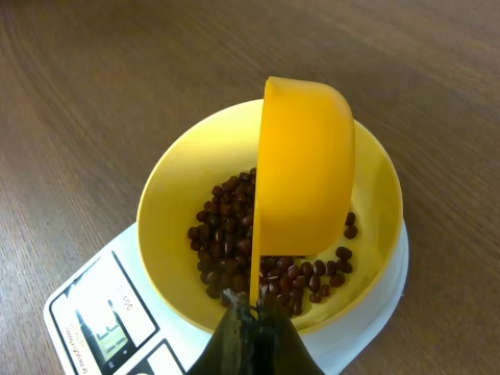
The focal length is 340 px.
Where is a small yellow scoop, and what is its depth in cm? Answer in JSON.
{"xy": [306, 136], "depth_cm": 9.8}
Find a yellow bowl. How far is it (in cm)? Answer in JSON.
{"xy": [211, 154], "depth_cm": 19.3}
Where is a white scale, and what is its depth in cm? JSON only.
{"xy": [119, 332], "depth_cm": 20.0}
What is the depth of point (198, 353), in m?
0.182
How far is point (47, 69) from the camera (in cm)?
38.8
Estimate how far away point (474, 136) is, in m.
0.246
